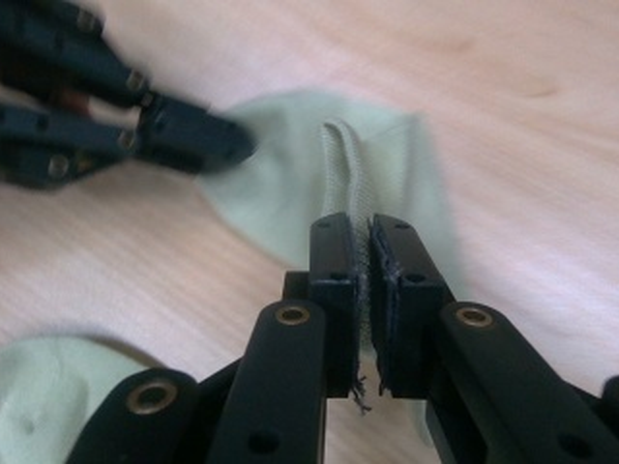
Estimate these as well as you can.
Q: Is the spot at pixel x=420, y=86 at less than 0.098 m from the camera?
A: Nope
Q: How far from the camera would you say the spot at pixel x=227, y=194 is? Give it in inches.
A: Somewhere near 6.9 in.
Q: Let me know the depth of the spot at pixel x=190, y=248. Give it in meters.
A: Estimated at 0.172 m.
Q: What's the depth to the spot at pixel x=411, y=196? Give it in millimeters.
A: The camera is 170 mm from the spot at pixel x=411, y=196.
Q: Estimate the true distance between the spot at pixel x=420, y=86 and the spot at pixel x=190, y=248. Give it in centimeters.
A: Roughly 12.2 cm in a straight line.
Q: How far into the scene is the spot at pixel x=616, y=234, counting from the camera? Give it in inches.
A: I'd estimate 6.4 in.
